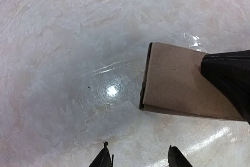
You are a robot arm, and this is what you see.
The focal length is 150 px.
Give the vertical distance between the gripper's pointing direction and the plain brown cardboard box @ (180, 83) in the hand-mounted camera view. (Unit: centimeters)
Move 3.4cm up.
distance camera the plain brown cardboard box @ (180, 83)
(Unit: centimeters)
Approximately 11.4cm.
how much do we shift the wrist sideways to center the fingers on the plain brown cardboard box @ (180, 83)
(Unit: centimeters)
For the plain brown cardboard box @ (180, 83): 3.2cm right.
